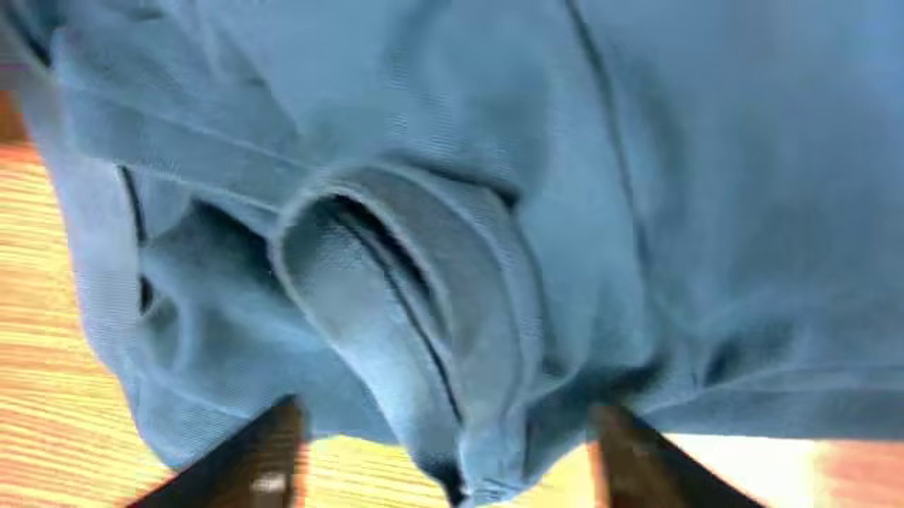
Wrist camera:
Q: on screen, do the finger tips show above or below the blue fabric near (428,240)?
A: The finger tips appear below the blue fabric near (428,240) in the 2D image.
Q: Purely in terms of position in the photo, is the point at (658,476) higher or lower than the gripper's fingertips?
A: The point at (658,476) is lower in the photo.
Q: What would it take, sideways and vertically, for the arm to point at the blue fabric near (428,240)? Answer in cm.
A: You'd go 0.7 cm left and 1.3 cm up.
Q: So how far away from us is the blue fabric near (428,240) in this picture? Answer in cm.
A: Maybe 14.3 cm.
